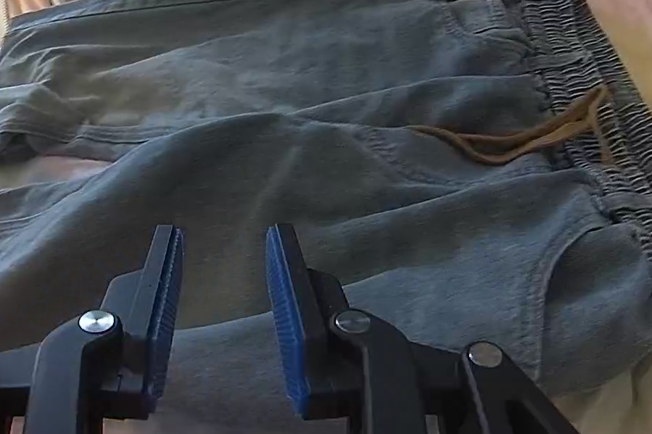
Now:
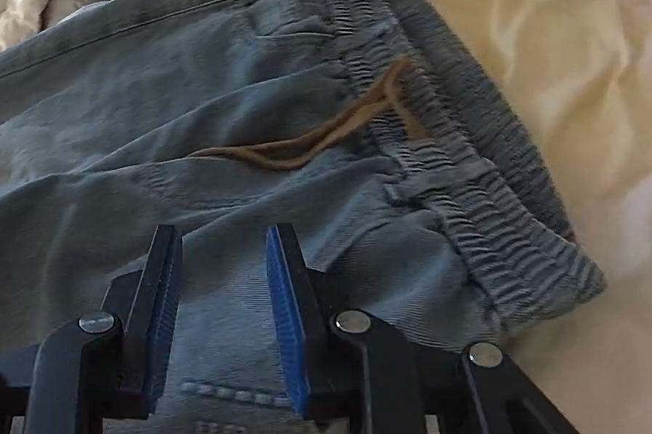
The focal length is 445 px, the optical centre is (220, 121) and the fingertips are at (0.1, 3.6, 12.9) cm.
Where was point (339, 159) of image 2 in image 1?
[541, 165]
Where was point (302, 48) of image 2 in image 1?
[510, 54]
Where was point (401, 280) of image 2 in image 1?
[610, 278]
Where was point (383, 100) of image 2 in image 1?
[581, 121]
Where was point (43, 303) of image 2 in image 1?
[240, 243]
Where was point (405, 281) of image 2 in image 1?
[613, 279]
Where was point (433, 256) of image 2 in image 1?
[634, 263]
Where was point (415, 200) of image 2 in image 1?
[613, 214]
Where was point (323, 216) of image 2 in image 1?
[542, 210]
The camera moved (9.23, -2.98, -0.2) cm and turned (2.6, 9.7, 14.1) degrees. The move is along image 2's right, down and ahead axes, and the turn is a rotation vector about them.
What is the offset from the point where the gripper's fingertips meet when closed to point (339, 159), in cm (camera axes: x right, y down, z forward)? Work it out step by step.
Match in image 1: (541, 165)
Lens distortion: too large to triangulate
Depth ~ 25.7 cm
Right of the camera ~ 7.1 cm
Down from the camera ~ 2.3 cm
Offset = (right, down, depth) - fingertips = (7.1, 2.3, 25.7) - (0.1, 3.6, 12.9) = (7.0, -1.3, 12.8) cm
Would the fingertips close on that exact spot? no
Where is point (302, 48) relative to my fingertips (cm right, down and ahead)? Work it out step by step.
Match in image 1: (510, 54)
Lens distortion: too large to triangulate
Depth ~ 32.2 cm
Right of the camera ~ 6.1 cm
Down from the camera ~ -5.4 cm
Offset = (right, down, depth) - fingertips = (6.1, -5.4, 32.2) - (0.1, 3.6, 12.9) = (6.0, -9.0, 19.3) cm
Would the fingertips close on that exact spot? no
